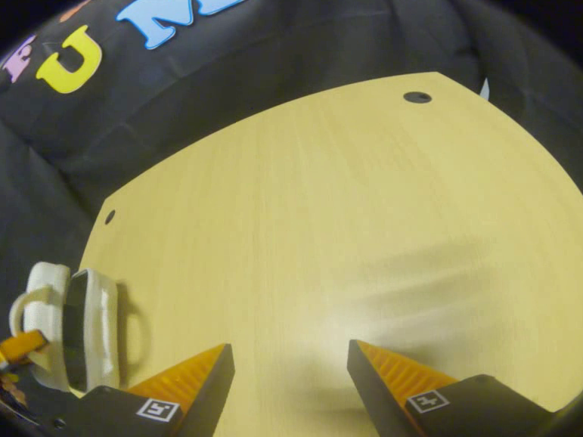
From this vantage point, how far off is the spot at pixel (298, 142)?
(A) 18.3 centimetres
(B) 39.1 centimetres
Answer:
B
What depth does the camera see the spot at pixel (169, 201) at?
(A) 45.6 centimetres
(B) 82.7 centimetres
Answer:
A
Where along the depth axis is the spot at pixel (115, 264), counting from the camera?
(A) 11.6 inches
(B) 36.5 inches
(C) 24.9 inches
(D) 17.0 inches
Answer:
D
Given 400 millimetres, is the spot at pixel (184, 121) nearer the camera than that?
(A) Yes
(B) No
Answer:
B
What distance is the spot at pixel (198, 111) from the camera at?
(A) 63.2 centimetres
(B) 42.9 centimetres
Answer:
A
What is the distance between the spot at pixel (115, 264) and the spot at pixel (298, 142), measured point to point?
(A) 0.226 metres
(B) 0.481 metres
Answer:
B
